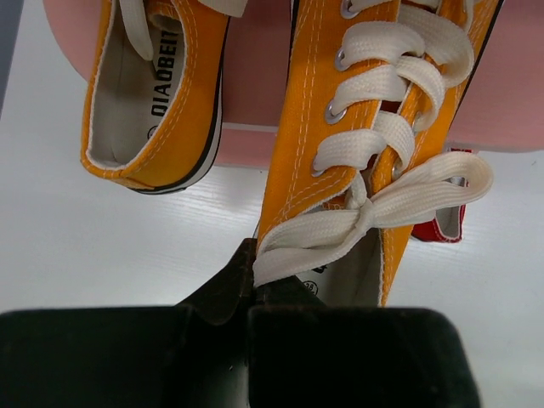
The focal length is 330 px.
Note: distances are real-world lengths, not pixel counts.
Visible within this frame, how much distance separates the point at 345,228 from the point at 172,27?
5.41 inches

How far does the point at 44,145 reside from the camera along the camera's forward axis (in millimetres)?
397

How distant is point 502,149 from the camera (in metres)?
0.21

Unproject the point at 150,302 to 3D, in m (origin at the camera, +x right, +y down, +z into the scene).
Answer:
(-0.147, 0.111, 0.393)

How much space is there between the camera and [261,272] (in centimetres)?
10.0

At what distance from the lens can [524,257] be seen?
1.296 feet

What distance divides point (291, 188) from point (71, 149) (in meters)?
0.39

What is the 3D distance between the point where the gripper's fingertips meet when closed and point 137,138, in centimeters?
9.3

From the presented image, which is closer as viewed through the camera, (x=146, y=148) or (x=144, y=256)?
(x=146, y=148)

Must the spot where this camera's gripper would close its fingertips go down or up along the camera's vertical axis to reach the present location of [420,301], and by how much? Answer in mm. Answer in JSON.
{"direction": "down", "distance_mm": 94}

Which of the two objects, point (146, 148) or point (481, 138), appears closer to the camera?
point (146, 148)

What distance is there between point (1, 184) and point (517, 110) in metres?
0.52

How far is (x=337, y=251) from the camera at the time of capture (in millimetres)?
100

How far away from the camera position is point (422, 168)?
0.12 m

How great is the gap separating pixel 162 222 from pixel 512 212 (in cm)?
42.0

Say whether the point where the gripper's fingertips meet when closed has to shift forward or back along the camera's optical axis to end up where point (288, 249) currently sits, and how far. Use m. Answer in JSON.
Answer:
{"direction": "back", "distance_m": 0.046}

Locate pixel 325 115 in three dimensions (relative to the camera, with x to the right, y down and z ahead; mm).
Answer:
(17, -31, 112)

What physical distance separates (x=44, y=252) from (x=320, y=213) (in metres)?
0.41

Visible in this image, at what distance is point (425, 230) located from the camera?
1.038 feet

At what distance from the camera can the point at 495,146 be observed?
209 millimetres

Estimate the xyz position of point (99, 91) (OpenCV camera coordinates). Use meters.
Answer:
(-0.078, -0.052, 0.146)

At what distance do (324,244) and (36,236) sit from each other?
42.0 centimetres

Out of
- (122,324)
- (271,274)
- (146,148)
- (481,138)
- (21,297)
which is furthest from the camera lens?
(21,297)

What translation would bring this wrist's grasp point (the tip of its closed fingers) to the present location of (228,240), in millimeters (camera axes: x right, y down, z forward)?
(-49, 22, 246)

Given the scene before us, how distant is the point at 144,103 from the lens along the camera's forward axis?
0.18 m

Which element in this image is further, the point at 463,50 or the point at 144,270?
the point at 144,270

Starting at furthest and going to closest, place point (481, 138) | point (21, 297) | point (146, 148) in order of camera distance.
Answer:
point (21, 297)
point (481, 138)
point (146, 148)
